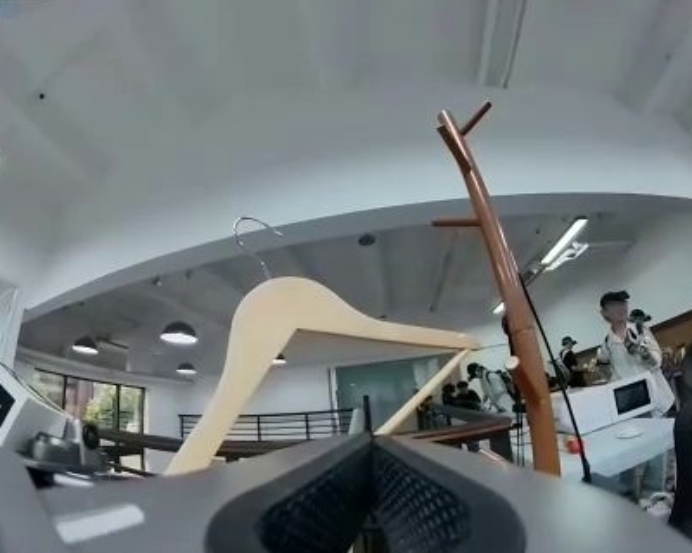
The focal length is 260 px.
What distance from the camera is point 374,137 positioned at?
175.3 cm

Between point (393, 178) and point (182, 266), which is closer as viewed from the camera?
point (393, 178)

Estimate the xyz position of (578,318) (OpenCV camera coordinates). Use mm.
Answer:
(4664, 735, 4024)

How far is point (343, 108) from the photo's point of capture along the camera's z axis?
1.954 m

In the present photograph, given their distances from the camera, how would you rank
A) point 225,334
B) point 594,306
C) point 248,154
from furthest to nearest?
point 225,334, point 594,306, point 248,154

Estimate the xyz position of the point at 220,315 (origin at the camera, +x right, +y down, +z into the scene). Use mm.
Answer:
(-2866, 832, 5676)

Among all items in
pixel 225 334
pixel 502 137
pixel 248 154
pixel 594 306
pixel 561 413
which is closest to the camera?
pixel 561 413

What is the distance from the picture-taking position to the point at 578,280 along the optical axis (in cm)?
395.3

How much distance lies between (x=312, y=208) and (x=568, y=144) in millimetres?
1910

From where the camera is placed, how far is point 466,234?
12.377ft

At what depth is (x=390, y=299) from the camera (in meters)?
5.807

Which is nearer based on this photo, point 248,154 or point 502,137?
point 502,137

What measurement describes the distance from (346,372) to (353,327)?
21.370ft

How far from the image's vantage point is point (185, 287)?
4530 mm

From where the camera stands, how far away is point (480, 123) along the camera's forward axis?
1.661m

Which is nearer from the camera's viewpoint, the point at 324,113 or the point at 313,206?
the point at 313,206

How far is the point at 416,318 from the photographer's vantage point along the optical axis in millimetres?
6204

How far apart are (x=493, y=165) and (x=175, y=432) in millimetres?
8789

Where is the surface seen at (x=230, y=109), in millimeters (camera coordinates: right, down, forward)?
(-1063, -1534, 2158)

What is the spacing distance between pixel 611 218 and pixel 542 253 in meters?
1.424

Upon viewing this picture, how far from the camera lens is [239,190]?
1769 mm

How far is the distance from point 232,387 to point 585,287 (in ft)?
19.130

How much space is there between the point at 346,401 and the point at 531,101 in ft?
21.228
